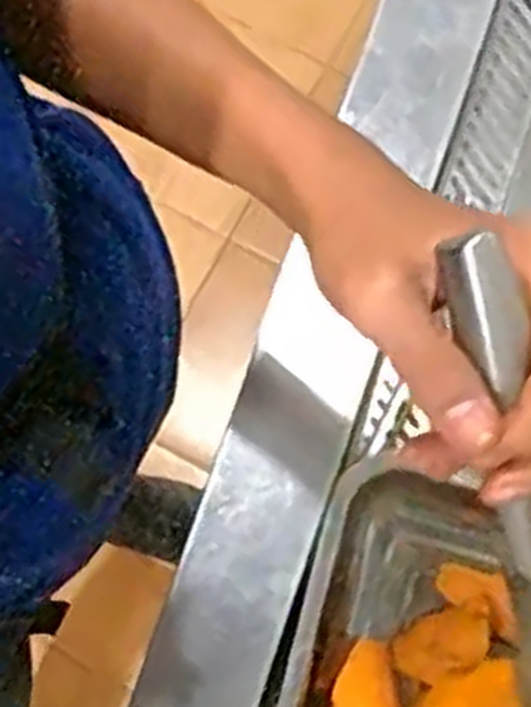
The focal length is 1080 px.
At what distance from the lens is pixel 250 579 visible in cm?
66.1

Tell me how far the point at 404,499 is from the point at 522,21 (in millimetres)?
347

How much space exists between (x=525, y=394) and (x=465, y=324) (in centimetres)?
2.9

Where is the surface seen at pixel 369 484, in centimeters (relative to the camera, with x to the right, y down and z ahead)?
(6.7, 8.5, 68.8)

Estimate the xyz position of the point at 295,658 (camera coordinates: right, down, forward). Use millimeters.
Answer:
(18, 188, 651)

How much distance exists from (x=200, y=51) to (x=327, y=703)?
16.23 inches

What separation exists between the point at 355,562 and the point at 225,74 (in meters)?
0.365

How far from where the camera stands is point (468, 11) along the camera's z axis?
0.729 meters

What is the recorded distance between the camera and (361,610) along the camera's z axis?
67.5cm

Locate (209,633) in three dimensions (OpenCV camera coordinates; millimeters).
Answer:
(-34, 170, 644)

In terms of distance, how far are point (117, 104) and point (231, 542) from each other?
315mm

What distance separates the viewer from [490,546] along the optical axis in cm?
67.3

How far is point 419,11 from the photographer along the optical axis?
0.733 metres

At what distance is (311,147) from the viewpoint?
398mm

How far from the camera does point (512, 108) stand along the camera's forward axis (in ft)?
2.492

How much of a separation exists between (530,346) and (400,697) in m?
0.377

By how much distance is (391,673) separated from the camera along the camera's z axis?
657mm

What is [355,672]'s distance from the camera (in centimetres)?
65.9
